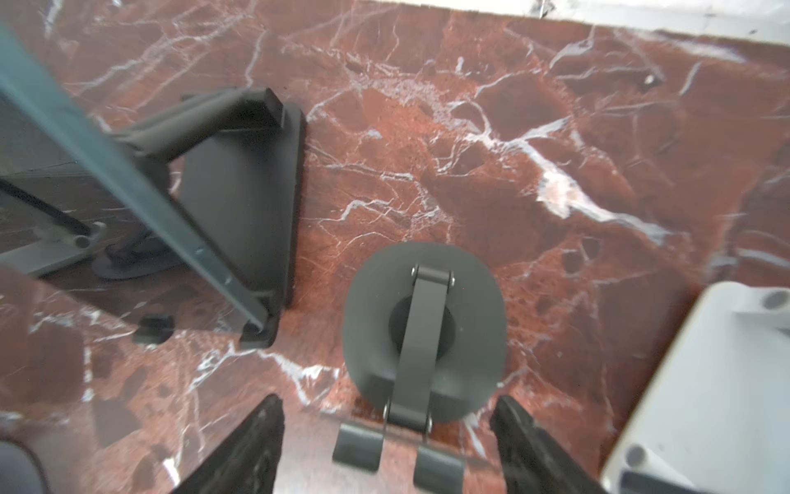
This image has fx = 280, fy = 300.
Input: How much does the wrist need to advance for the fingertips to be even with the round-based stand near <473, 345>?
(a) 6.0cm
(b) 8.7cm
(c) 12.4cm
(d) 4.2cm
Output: d
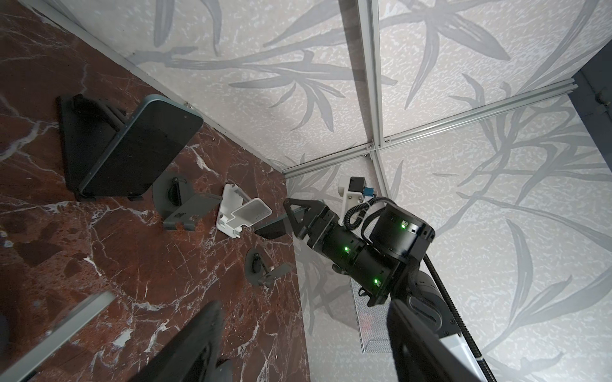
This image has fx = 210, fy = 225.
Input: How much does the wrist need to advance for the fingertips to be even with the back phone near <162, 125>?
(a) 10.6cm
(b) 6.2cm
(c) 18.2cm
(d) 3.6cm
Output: c
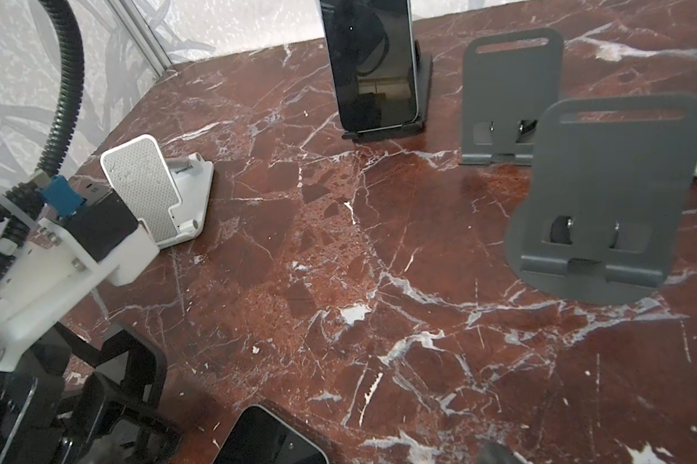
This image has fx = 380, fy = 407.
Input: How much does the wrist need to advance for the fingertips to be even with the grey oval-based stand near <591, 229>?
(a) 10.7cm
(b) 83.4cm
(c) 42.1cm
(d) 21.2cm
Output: a
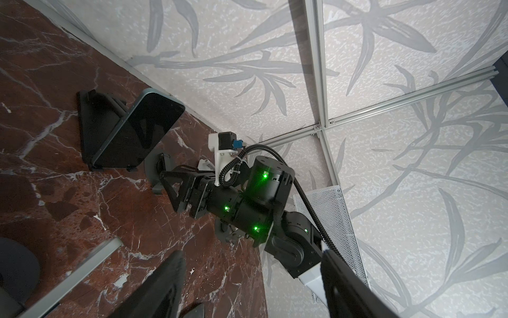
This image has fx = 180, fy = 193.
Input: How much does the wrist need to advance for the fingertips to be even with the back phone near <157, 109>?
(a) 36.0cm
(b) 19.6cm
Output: b
